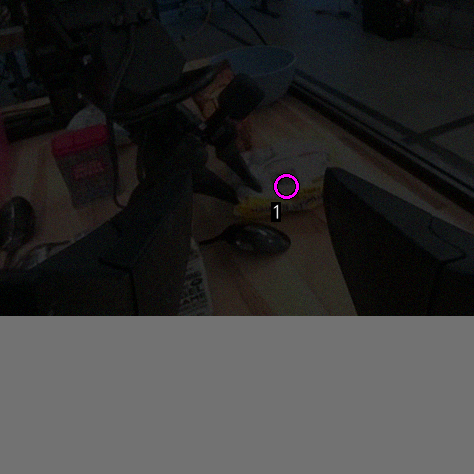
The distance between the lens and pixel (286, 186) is 16.5 inches.
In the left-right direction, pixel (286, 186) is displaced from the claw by 2.0 inches to the right.
